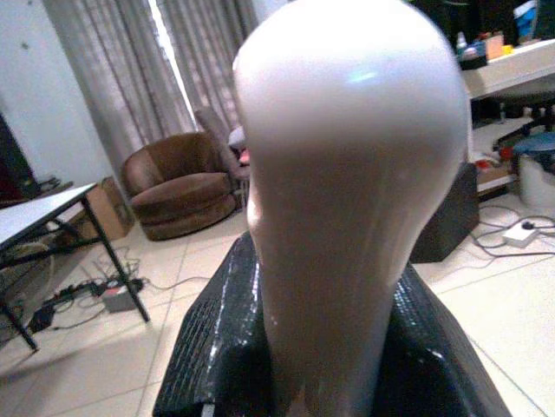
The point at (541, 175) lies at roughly 127 cm from the camera.
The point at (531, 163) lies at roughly 128 cm from the camera.
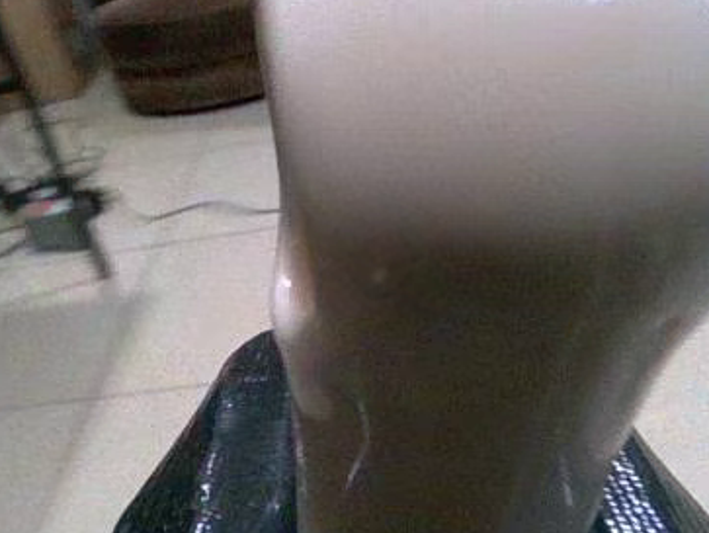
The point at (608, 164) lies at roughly 6 cm from the camera.
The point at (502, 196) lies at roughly 6 cm from the camera.
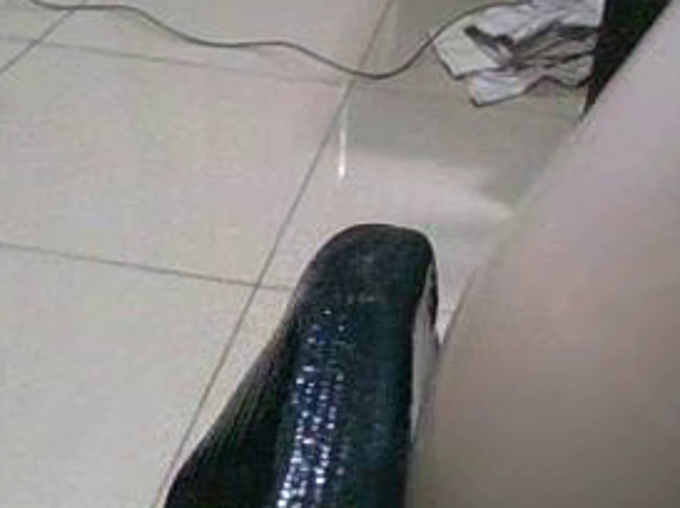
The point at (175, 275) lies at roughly 107 cm from the camera.
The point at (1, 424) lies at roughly 92 cm from the camera.
